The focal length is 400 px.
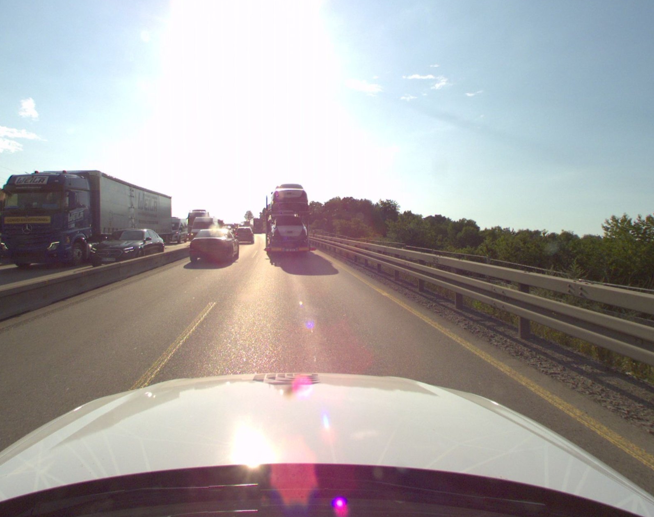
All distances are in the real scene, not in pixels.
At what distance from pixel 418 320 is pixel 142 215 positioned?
20.3m

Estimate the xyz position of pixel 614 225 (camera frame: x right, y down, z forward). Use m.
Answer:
(25.95, -3.13, 39.85)

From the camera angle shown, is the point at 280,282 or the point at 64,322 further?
the point at 280,282

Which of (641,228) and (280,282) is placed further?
(641,228)

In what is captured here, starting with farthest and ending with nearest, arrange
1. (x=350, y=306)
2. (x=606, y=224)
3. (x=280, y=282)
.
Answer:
(x=606, y=224)
(x=280, y=282)
(x=350, y=306)

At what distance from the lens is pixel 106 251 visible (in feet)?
47.9

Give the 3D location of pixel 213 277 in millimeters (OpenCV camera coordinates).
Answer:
(-3527, 571, 11883)

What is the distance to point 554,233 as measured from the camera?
3694 cm

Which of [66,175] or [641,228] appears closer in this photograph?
[66,175]

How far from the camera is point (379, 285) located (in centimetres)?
1040

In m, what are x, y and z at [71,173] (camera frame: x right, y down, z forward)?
(-10.64, -3.41, 15.08)

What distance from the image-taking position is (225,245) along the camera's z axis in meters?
15.9

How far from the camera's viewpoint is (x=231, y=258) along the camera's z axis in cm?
1669

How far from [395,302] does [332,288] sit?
2427 mm

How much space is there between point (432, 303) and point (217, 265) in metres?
9.77

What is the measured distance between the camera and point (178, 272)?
13.1 meters

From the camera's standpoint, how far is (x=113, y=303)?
761 centimetres

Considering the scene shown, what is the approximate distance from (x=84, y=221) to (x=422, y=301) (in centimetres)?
1411

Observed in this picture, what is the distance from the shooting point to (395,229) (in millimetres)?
40984

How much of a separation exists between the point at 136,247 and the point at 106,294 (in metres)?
6.77

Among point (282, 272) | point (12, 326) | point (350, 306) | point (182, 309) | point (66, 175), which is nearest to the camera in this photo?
point (12, 326)

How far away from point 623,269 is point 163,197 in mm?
35283

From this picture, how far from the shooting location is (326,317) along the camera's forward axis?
685cm
